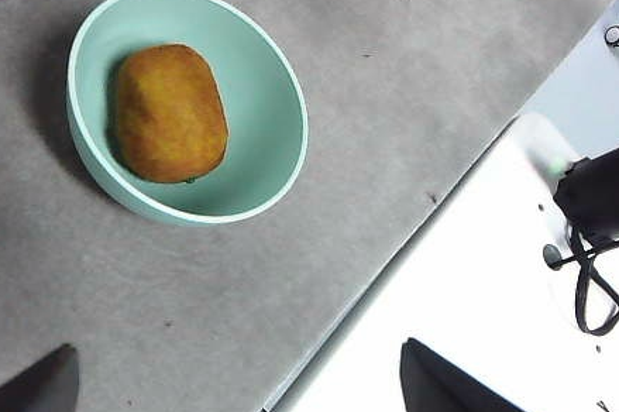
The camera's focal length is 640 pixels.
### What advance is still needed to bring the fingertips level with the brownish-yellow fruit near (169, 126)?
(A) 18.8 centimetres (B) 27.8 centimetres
A

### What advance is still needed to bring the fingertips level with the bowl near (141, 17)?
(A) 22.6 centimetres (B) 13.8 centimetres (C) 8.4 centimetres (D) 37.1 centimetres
A

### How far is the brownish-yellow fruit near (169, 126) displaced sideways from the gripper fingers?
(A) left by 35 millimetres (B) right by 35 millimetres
A

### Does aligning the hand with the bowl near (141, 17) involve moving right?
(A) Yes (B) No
B

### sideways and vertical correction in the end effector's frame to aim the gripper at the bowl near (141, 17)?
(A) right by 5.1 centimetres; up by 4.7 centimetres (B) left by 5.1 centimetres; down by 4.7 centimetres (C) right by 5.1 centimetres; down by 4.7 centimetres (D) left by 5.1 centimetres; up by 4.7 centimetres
D

